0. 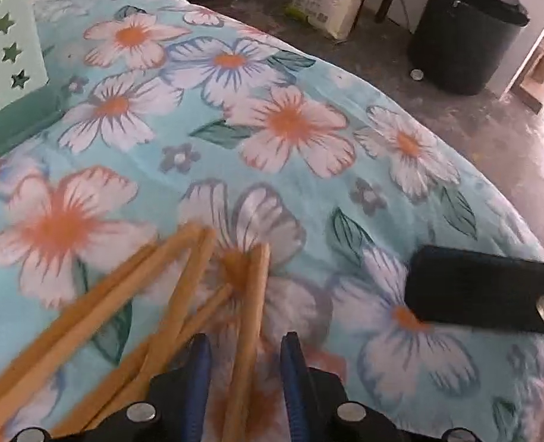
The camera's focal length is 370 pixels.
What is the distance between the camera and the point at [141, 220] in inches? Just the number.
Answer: 5
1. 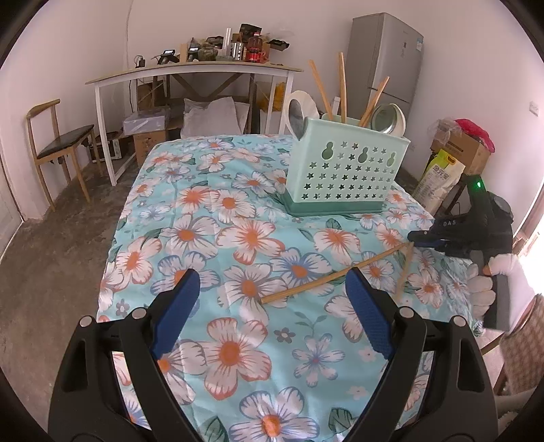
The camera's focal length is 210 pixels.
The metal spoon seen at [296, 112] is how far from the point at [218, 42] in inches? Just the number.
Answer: 79
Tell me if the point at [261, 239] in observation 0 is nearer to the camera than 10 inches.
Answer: yes
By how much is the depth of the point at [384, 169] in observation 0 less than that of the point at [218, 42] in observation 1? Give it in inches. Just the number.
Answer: 49
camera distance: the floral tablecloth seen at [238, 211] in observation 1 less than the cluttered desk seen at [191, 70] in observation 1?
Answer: yes
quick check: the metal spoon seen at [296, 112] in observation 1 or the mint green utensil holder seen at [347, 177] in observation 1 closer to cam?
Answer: metal spoon
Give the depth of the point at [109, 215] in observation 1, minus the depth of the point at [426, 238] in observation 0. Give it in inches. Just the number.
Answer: 29
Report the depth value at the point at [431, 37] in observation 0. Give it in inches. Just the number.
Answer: 46
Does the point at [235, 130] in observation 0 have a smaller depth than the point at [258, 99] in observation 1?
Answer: yes
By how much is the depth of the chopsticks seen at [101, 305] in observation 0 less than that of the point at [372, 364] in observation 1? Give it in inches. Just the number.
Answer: 1
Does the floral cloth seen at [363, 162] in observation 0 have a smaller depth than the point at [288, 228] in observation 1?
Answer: yes
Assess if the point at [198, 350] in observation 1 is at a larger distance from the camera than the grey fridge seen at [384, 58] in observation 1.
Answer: no
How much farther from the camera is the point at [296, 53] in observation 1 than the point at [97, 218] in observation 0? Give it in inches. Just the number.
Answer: 63
